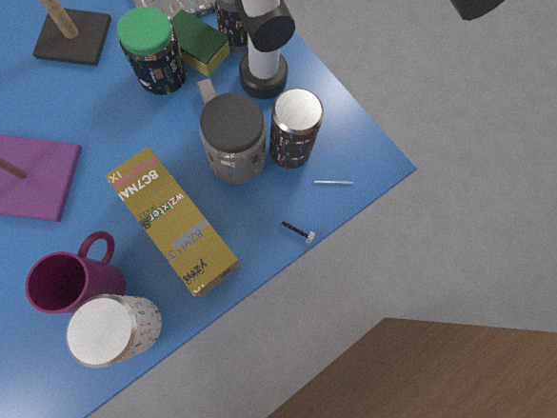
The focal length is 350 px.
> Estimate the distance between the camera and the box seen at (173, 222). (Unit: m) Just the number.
0.446
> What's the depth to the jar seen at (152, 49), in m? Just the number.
0.472
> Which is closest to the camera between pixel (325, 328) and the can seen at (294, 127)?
can seen at (294, 127)
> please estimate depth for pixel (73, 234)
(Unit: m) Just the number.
0.502
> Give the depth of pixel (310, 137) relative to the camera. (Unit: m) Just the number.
0.453
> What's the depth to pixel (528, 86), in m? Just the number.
1.540
